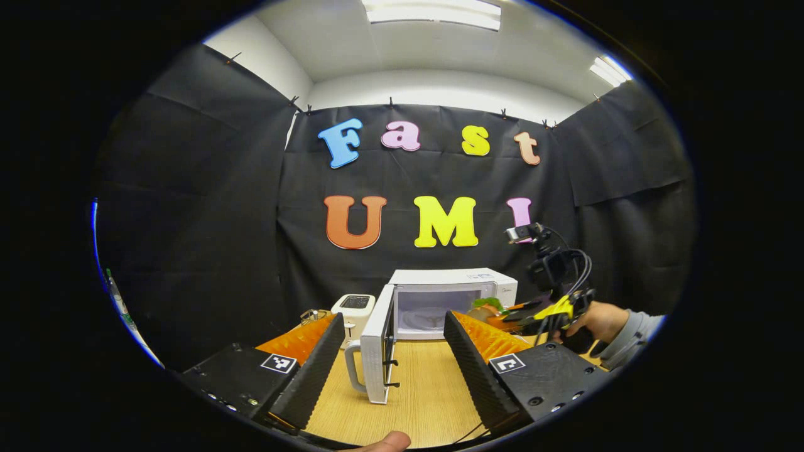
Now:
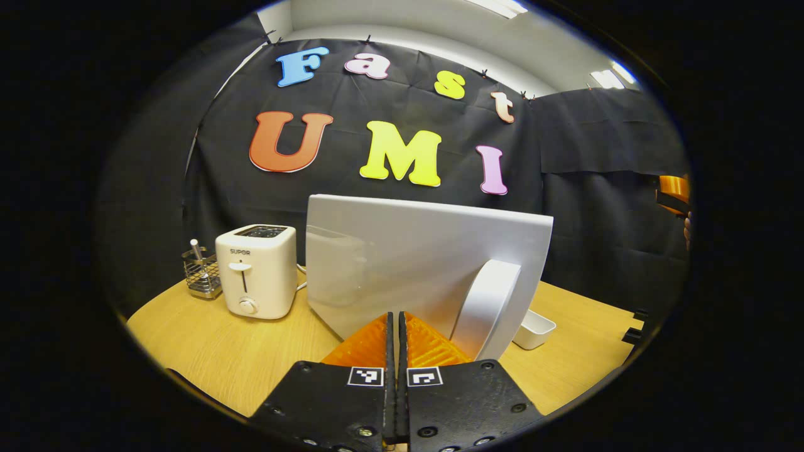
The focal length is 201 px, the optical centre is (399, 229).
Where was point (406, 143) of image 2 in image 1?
[447, 213]
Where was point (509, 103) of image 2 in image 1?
[532, 142]
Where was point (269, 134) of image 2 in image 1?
[339, 217]
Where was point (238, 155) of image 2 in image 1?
[317, 235]
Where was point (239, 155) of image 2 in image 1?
[318, 235]
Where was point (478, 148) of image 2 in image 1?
[509, 202]
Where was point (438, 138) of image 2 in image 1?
[473, 201]
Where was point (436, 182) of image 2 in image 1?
[474, 242]
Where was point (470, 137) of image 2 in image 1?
[501, 192]
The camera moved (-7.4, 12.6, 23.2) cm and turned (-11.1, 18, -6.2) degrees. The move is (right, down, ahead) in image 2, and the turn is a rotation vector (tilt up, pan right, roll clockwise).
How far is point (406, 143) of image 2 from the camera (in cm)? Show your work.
Same point in image 1: (447, 213)
Lens distortion: too large to triangulate
Depth by eye ≈ 78.7 cm
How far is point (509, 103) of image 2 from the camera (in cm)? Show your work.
Same point in image 1: (532, 142)
Lens distortion: too large to triangulate
Depth by eye ≈ 93.8 cm
